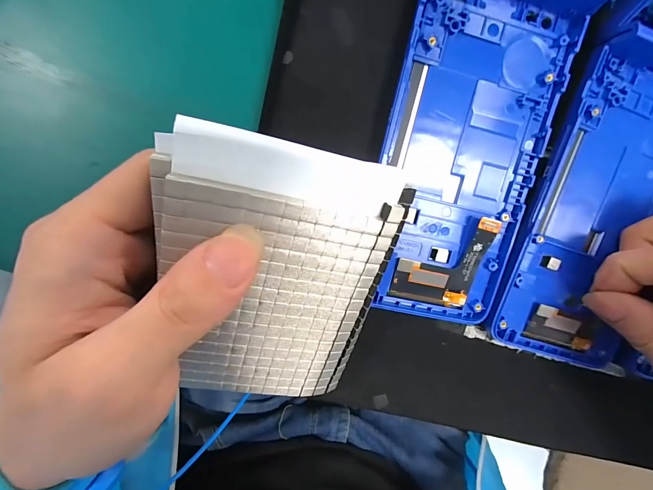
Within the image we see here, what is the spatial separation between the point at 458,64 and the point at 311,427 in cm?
30.2

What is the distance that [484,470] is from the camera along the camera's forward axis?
310 millimetres

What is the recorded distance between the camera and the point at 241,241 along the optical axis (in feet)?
0.34

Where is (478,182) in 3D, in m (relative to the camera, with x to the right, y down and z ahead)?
(0.078, -0.032, 0.164)

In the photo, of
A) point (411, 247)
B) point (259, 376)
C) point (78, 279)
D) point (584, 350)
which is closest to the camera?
point (78, 279)

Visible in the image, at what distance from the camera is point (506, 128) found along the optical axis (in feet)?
0.53

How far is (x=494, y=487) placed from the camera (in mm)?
310

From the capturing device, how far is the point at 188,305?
3.65 inches

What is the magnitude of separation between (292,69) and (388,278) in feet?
0.38

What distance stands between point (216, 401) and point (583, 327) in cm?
29.8

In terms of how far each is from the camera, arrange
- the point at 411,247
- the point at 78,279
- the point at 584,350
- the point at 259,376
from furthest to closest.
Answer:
the point at 584,350
the point at 411,247
the point at 259,376
the point at 78,279

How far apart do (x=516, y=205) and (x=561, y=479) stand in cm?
57.1

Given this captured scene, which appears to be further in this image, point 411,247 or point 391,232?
point 411,247

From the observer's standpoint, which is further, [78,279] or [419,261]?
[419,261]

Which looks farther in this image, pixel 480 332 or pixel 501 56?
pixel 480 332

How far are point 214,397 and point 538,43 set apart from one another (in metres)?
0.35

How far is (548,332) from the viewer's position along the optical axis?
182 mm

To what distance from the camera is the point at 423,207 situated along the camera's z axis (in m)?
0.17

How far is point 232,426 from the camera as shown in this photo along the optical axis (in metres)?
0.29

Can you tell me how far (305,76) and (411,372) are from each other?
0.18 m

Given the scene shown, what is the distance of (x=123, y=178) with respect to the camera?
0.335 ft

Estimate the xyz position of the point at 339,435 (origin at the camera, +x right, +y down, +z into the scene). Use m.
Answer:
(0.012, 0.174, 0.290)

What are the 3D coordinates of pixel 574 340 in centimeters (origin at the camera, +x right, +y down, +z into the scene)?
(14.6, 5.6, 18.7)
